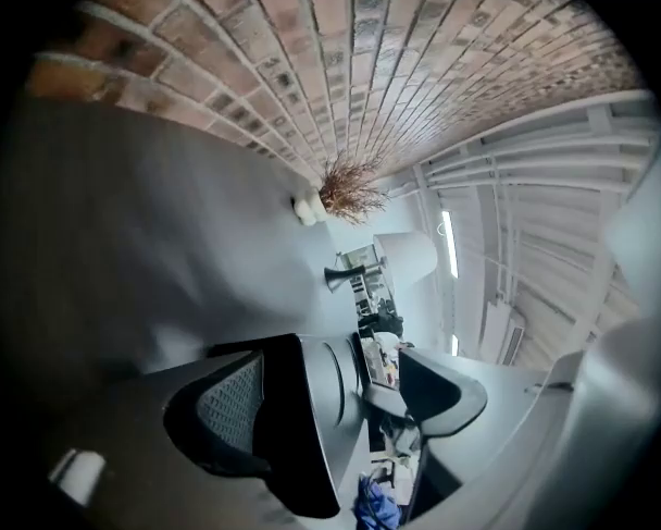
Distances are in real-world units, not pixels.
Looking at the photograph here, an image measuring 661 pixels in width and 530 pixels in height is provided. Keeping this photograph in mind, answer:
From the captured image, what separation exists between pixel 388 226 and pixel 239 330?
3900 mm

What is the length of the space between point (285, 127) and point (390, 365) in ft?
6.663

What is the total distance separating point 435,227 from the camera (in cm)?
302.6

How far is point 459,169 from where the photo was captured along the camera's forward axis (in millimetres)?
1734

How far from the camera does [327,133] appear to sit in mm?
562

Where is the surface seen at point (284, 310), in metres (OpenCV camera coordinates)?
(-0.073, 0.073, 0.251)

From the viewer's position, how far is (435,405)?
63mm

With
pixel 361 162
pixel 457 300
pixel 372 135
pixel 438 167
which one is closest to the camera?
pixel 372 135

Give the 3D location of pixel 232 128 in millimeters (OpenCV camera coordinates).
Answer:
(-251, -349, 311)

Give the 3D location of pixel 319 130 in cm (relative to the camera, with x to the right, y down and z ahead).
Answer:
(-4.2, -50.4, 51.3)

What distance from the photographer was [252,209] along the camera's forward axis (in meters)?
0.249

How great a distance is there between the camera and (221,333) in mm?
130

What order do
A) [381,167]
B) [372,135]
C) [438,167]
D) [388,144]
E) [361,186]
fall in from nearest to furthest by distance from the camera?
[361,186] → [372,135] → [388,144] → [381,167] → [438,167]

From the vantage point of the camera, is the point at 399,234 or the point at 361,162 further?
the point at 361,162

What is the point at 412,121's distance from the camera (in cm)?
63.0

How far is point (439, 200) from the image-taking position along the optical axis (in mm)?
2913

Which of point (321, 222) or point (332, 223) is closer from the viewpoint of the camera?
point (321, 222)

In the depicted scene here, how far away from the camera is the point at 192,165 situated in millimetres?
140

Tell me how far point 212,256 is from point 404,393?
8.20 inches

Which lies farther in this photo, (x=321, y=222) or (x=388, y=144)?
(x=388, y=144)

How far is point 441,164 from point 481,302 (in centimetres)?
250.7

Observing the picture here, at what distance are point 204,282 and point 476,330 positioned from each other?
4181 mm

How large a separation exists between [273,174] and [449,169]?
9.250ft
